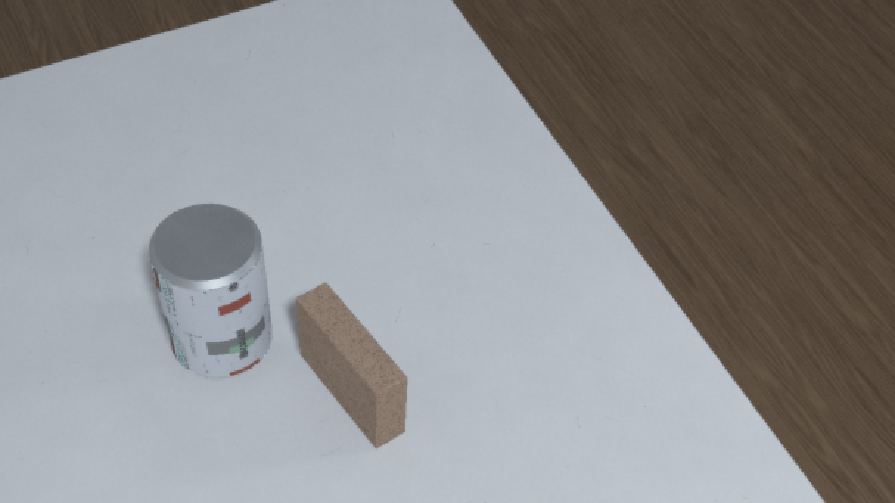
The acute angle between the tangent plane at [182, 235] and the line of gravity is 90 degrees.
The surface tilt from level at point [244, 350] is 90 degrees.
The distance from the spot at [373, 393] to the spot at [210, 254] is 0.140 meters.
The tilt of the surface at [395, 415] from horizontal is 90 degrees.
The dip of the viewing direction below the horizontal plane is 50 degrees.
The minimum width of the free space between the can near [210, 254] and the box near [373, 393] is 0.023 meters.
